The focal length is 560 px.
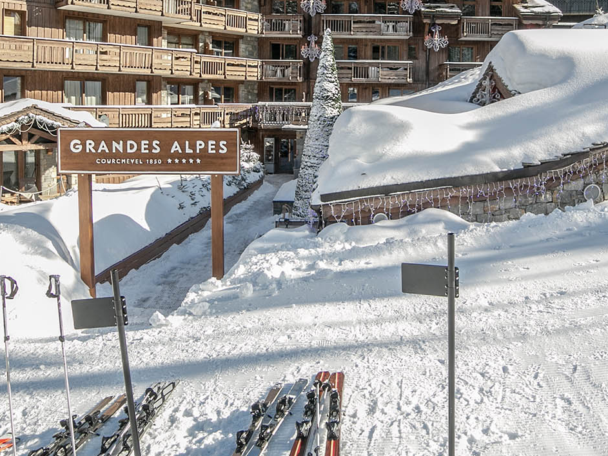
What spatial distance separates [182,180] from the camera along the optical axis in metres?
21.9

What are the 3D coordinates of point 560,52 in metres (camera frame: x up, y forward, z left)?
(5.19, 16.35, -7.53)

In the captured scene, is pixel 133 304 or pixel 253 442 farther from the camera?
pixel 133 304

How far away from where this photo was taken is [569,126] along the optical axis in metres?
13.0

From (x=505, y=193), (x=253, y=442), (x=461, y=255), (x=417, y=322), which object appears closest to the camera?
(x=253, y=442)

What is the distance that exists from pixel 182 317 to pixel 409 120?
8505mm

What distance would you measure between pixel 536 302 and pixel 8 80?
21.6m

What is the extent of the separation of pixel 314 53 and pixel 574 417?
28949 millimetres

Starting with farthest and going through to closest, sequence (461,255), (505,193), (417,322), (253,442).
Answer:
1. (505,193)
2. (461,255)
3. (417,322)
4. (253,442)

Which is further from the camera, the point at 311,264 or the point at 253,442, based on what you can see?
the point at 311,264

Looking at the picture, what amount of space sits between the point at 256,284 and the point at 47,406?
15.0ft

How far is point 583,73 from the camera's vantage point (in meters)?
15.4

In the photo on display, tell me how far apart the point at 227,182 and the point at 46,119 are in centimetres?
834

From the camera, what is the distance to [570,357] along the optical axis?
6846mm

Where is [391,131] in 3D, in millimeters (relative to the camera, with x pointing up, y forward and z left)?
(2611, 14843, -2323)

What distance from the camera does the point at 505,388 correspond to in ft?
21.1

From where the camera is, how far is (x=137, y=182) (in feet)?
70.2

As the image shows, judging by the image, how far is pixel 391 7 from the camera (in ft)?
111

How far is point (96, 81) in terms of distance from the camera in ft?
80.0

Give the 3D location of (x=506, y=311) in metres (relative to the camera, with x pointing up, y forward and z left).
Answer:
(-1.16, 8.17, -2.87)

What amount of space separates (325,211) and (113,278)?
924 centimetres

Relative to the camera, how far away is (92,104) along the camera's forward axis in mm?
24387
